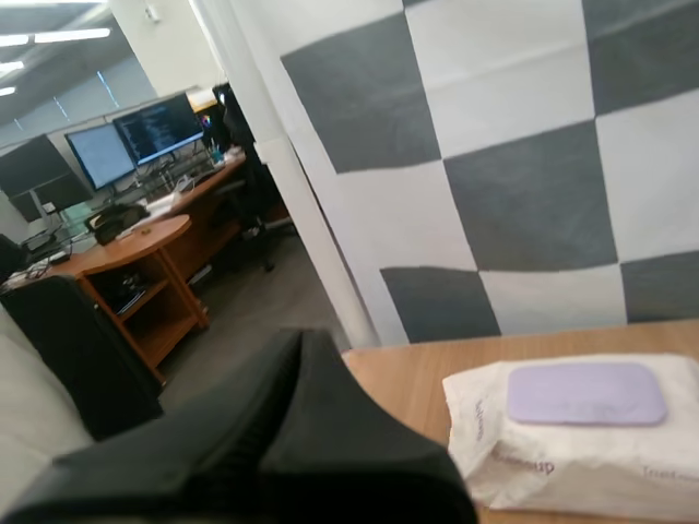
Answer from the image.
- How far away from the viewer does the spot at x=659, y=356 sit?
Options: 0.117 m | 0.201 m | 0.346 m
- 0.346 m
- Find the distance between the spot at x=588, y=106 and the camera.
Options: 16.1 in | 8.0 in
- 16.1 in
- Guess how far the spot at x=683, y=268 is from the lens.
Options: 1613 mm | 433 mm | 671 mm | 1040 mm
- 433 mm
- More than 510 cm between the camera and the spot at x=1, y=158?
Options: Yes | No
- No
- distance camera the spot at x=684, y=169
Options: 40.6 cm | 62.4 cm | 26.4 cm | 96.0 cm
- 40.6 cm
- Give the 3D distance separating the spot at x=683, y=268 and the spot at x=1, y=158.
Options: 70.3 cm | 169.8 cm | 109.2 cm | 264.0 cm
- 264.0 cm
